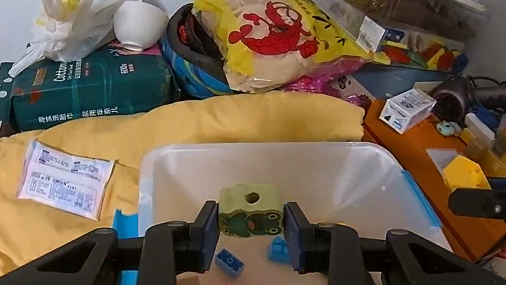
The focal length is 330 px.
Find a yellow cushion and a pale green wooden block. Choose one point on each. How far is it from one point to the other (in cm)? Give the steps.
Yellow cushion: pixel (31, 219), depth: about 32.7 cm
Pale green wooden block: pixel (250, 210), depth: about 13.4 cm
Gap in the image plane: about 27.7 cm
Depth gap = 32.7 - 13.4 = 19.3 cm
Straight-line distance = sqrt(gap in the image plane^2 + depth gap^2) = sqrt(27.7^2 + 19.3^2) = 33.8 cm
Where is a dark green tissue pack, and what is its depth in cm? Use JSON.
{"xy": [88, 91], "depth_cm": 45.4}
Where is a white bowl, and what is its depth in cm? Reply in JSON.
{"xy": [139, 25], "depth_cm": 50.0}
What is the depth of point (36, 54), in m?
0.427
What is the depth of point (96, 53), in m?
0.516
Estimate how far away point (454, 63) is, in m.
0.580
